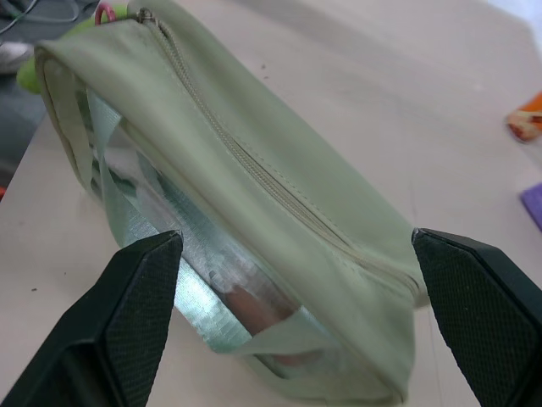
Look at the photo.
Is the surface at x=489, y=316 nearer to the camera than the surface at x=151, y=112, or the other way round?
surface at x=489, y=316
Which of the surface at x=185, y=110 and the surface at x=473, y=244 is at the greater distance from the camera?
surface at x=185, y=110
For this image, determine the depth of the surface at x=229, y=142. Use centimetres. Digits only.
14
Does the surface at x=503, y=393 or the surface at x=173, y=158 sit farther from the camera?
surface at x=173, y=158
